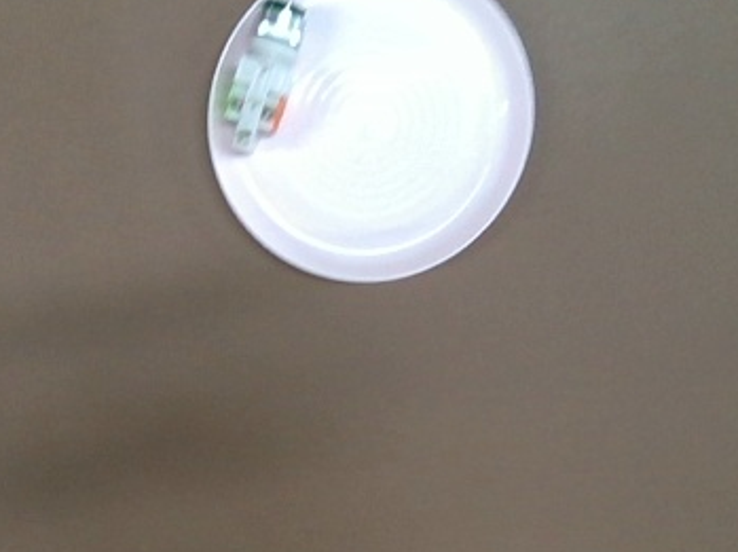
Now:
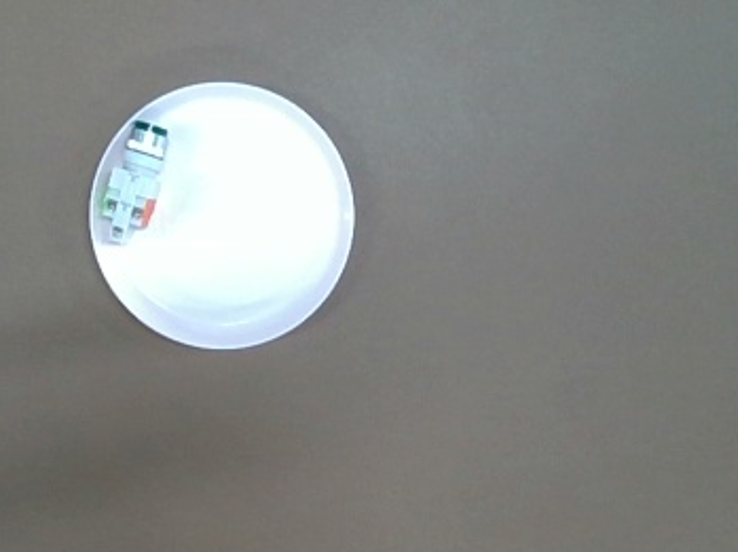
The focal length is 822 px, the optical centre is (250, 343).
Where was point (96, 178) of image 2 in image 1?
[216, 75]
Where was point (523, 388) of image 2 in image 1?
[730, 332]
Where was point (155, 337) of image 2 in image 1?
[282, 267]
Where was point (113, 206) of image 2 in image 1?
[238, 105]
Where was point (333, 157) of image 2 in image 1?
[507, 44]
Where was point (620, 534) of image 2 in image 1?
out of view
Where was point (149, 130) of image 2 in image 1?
[284, 9]
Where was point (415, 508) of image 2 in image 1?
[588, 476]
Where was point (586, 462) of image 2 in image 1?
out of view
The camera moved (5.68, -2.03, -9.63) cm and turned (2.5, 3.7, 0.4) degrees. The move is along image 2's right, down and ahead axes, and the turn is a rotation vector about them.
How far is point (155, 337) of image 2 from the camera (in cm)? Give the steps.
In image 1: (282, 267)
Lens distortion: small
Corrected for the turn = (282, 267) rotated by (-2.5, -3.7, -0.4) degrees = (228, 303)
Parallax in x = 228 - 155 = 73 px
Pixels from centre = 228 - 250 = -22 px
Depth = (focal length * move right - pixels from centre * move ahead) / parallax = (822 * 5.68 - (-22) * (-9.63)) / 73 = (4668.96 - 211.86) / 73 = 4457.1 / 73 = 61.1 cm
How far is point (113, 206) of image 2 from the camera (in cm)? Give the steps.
In image 1: (238, 105)
Lens distortion: small
Corrected for the turn = (238, 105) rotated by (-2.5, -3.7, -0.4) degrees = (184, 143)
Parallax in x = 184 - 113 = 71 px
Pixels from centre = 184 - 250 = -66 px
Depth = (focal length * move right - pixels from centre * move ahead) / parallax = (822 * 5.68 - (-66) * (-9.63)) / 71 = (4668.96 - 635.58) / 71 = 4033.38 / 71 = 56.8 cm
